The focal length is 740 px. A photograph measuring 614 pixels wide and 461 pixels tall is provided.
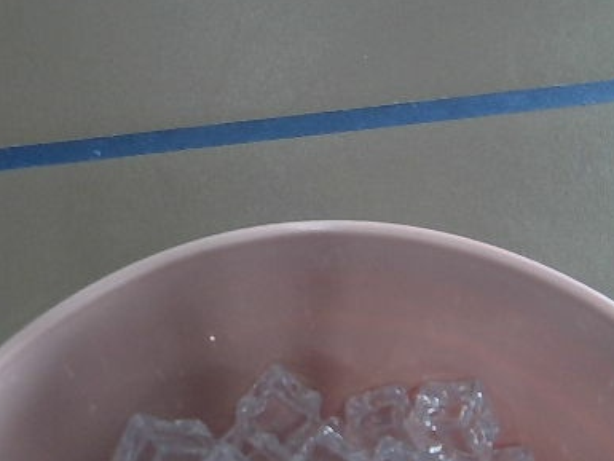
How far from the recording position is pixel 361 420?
0.21 m

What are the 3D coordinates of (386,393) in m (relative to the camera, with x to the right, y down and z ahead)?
(0.023, 0.047, 0.212)

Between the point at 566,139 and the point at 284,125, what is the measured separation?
0.11m

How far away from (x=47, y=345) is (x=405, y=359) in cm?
9.7

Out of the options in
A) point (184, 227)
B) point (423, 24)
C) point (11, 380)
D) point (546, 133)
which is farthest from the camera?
point (423, 24)

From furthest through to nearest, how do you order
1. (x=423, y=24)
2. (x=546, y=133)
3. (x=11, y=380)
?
(x=423, y=24) → (x=546, y=133) → (x=11, y=380)

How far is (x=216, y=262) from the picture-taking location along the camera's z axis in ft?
0.56

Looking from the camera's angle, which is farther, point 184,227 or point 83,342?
point 184,227

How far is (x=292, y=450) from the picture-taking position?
0.662ft

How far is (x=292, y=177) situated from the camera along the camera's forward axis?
0.933ft

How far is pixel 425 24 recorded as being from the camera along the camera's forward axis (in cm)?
31.8

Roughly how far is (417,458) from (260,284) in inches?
2.63

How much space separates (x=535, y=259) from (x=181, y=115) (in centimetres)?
14.7

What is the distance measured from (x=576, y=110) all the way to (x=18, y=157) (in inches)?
8.77

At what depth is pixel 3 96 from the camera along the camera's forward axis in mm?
299

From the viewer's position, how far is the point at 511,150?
291 mm

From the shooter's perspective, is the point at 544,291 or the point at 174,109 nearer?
the point at 544,291

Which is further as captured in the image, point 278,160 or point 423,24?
point 423,24

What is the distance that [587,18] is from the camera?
32.0 centimetres

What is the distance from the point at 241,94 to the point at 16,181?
0.10m

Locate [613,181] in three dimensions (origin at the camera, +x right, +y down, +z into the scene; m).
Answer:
(0.117, -0.019, 0.286)

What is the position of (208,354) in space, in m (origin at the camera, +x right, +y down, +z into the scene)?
(-0.027, 0.033, 0.197)

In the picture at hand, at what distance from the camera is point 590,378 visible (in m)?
0.18
